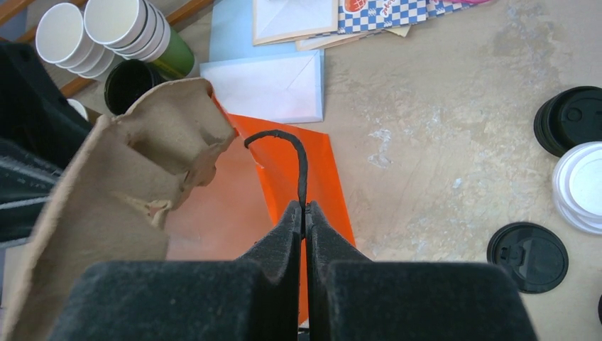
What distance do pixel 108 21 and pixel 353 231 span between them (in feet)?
1.466

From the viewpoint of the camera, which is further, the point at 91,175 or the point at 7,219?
the point at 7,219

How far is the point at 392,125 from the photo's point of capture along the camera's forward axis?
460 mm

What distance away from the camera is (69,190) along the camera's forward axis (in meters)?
0.112

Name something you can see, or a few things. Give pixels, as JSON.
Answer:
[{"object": "blue-and-white checked paper", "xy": [383, 11]}]

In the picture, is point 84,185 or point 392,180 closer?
point 84,185

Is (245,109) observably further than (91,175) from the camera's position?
Yes

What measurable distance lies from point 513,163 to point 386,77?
0.215 metres

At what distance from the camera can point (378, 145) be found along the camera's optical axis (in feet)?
1.518

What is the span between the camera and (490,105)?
1.410 feet

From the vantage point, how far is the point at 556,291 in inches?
15.23

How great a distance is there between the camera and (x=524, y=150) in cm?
41.3

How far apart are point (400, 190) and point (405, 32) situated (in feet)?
0.775

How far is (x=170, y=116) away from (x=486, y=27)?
0.461 meters

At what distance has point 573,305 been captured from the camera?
38.1 centimetres

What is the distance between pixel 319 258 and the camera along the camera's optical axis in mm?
81

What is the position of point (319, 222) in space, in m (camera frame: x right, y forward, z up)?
(0.004, 0.113, -0.017)

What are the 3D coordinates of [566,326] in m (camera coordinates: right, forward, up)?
(0.325, 0.381, -0.188)
